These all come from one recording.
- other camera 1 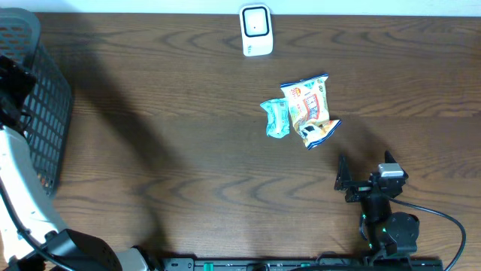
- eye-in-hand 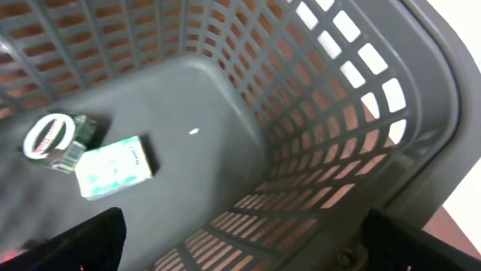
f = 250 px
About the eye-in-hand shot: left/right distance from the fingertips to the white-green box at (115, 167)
Left: 14.0 cm.
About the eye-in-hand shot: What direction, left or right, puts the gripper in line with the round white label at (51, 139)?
Left.
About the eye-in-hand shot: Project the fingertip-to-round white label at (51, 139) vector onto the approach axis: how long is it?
About 15.2 cm.
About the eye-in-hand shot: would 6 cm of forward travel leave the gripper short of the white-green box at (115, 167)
Yes.
